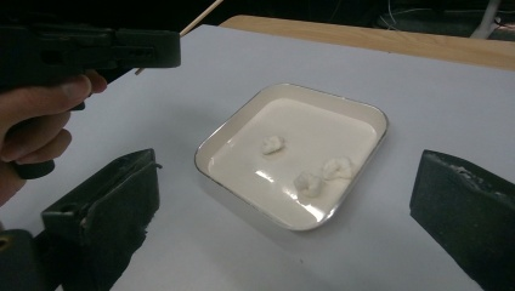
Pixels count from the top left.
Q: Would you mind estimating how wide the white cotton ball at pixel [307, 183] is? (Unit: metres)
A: 0.023
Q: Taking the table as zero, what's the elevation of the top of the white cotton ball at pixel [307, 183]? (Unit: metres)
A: 0.015
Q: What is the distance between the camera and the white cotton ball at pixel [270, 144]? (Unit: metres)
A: 0.268
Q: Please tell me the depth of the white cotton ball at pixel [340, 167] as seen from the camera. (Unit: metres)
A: 0.226
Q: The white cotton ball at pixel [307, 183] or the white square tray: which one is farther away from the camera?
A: white square tray
